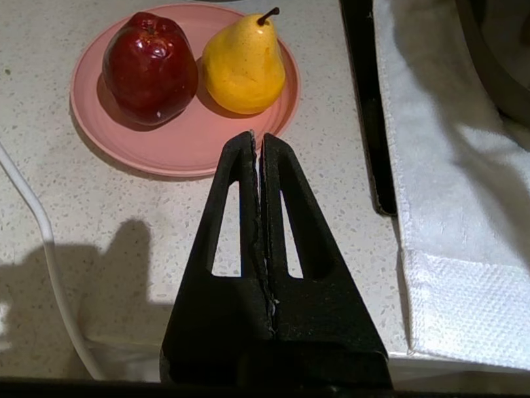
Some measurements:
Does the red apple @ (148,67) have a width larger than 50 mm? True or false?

True.

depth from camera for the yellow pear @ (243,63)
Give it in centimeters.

Depth: 33.1 cm.

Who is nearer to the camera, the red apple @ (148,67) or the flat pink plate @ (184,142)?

The red apple is the nearer one.

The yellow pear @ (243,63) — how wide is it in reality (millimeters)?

65 mm or so.

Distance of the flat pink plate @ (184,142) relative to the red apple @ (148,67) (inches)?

roughly 2.9 in

